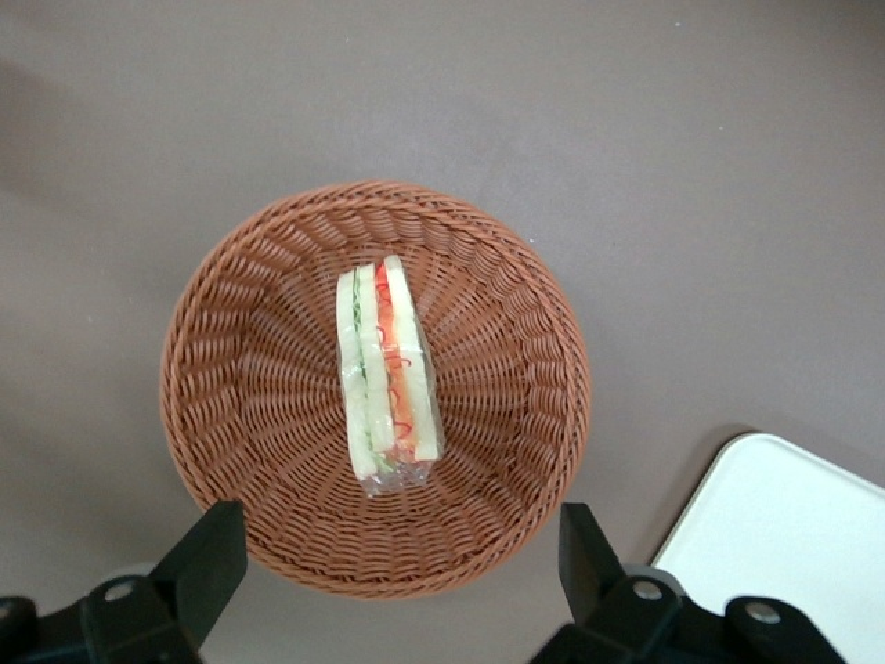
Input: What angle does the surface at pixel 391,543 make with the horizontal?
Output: approx. 56°
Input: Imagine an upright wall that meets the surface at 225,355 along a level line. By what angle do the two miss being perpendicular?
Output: approx. 61°
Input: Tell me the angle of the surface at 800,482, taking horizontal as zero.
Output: approx. 0°
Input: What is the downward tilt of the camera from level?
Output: approx. 82°
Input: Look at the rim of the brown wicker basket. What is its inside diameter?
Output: approx. 10.8 inches
